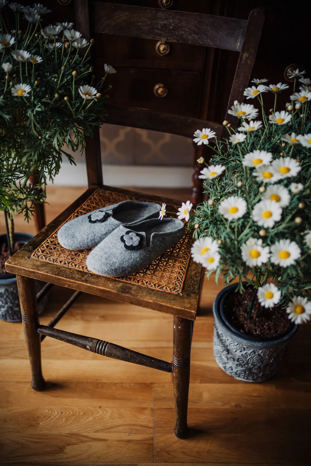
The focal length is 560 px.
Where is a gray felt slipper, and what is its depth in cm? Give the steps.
Position in the image: (103, 223)
Edges: (58, 240), (159, 204)
Span in the image = sqrt((159 - 58)^2 + (240 - 204)^2) = 107 px
Actual span ≈ 24.0 cm
Distance = focal length * actual span / span in the image = 560 * 24.0 / 107 = 125.6 cm
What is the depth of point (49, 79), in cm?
112.7
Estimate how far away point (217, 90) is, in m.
1.518
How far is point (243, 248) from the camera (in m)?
0.979
